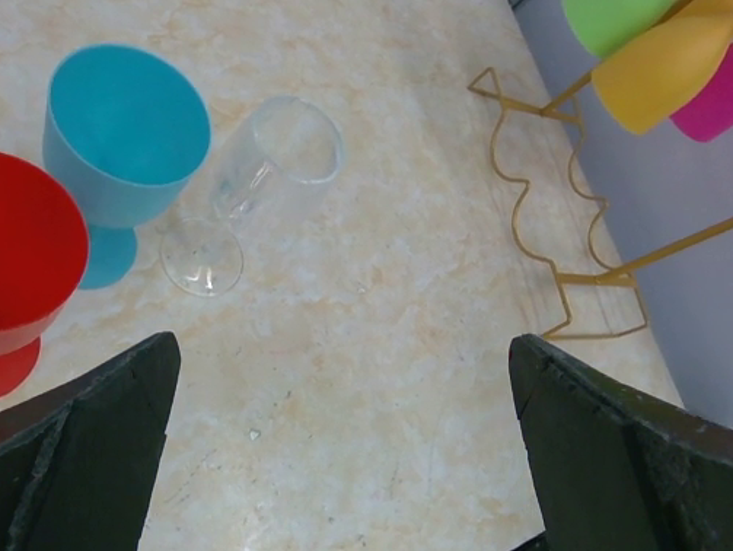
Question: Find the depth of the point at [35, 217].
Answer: Depth: 0.265 m.

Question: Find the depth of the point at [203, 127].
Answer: Depth: 0.309 m.

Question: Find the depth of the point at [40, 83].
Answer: Depth: 0.434 m.

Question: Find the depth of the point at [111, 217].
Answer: Depth: 0.303 m.

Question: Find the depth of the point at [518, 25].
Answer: Depth: 0.894 m.

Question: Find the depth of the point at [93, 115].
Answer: Depth: 0.324 m.

